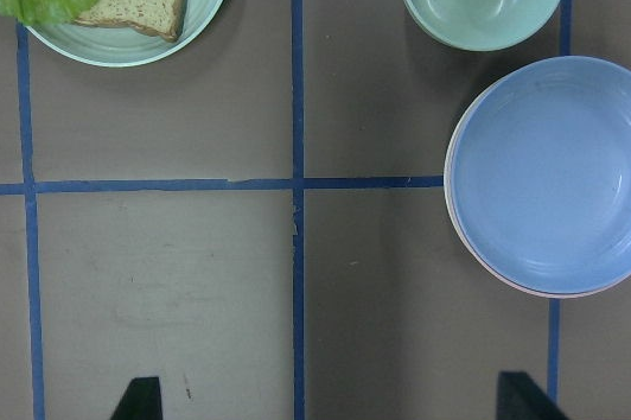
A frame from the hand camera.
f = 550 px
(1) lateral delta fingertips to the pale pink plate at (450,193)
Solution: 12.9cm right
(2) Tool tip moves 20cm along its heading. Still short of the pale pink plate at (450,193) afterwards? Answer yes or no.
Solution: yes
